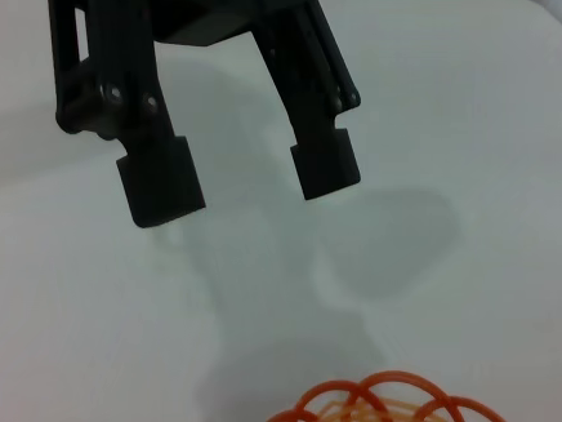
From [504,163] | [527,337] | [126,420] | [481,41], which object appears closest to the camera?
[126,420]

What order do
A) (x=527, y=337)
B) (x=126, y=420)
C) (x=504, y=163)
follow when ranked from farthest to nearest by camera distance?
(x=504, y=163)
(x=527, y=337)
(x=126, y=420)

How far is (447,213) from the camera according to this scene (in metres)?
0.46

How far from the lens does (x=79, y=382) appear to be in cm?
33.3

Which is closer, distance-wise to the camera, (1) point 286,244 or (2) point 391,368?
(2) point 391,368

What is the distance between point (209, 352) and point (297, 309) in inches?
2.03

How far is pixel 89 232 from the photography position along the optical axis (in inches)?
15.87

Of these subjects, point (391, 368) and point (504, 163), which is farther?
point (504, 163)

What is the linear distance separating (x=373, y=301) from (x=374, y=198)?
3.38 inches

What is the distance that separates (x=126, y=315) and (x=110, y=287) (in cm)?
2.0

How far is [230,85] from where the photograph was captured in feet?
1.75

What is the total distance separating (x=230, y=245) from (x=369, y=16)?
0.32m

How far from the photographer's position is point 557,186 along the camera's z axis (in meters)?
0.50

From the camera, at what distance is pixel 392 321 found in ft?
1.26

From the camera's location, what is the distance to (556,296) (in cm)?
41.6

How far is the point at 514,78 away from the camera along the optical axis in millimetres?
601

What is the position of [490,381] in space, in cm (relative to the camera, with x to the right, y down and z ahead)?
(9.8, 8.0, 36.4)

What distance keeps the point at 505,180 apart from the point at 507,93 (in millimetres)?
114

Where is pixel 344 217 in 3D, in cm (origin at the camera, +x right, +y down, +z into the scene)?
(3.6, 0.4, 44.2)

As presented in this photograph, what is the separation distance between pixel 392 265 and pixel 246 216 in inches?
3.32

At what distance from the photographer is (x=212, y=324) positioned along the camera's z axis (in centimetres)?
36.7

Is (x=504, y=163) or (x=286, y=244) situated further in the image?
(x=504, y=163)

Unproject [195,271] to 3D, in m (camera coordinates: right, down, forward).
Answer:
(-0.043, 0.030, 0.392)
